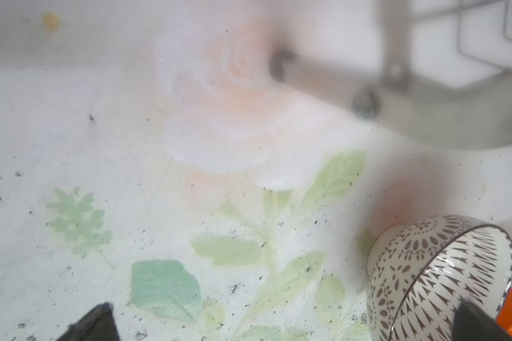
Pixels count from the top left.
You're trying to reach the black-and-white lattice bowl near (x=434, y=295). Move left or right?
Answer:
Right.
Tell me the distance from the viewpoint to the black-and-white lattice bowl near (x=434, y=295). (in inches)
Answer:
10.6 inches.
